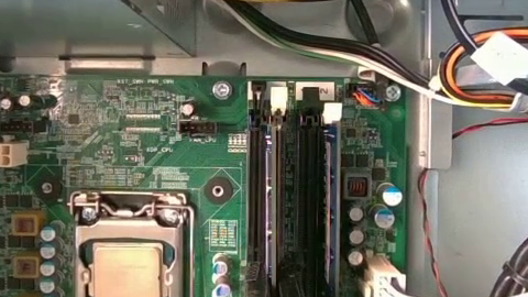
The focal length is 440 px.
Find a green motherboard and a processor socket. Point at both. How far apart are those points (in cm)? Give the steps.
Green motherboard: pixel (149, 127), depth ≈ 18.9 cm
Processor socket: pixel (128, 275), depth ≈ 18.3 cm
Offset in the image plane ≈ 6.3 cm
Depth offset = 18.9 − 18.3 = 0.6 cm
Total distance = √(offset in the image plane² + depth offset²) = √(6.3² + 0.6²) = 6.3 cm
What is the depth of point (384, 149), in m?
0.19
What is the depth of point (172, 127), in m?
0.19
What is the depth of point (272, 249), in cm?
15.5
